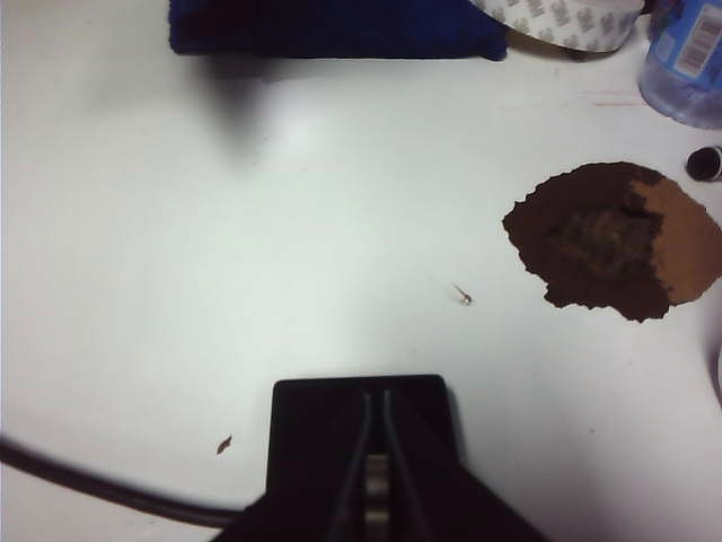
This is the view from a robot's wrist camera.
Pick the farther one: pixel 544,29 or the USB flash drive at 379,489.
The farther one is pixel 544,29.
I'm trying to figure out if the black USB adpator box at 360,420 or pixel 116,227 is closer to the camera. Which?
Going with the black USB adpator box at 360,420.
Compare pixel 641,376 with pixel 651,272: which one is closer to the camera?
Pixel 641,376 is the nearer one.
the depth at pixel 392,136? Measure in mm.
Estimated at 251mm.
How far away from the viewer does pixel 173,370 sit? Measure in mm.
Somewhere near 169mm.
